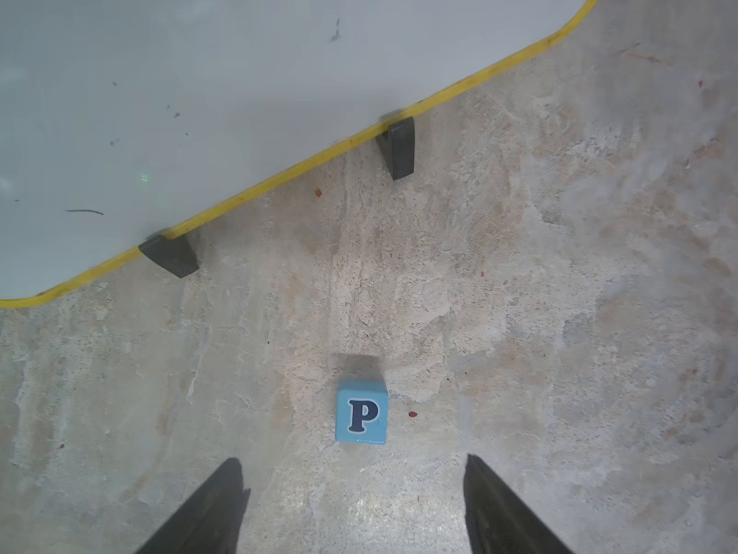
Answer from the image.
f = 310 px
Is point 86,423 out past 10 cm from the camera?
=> Yes.
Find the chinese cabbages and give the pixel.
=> Not in this picture.
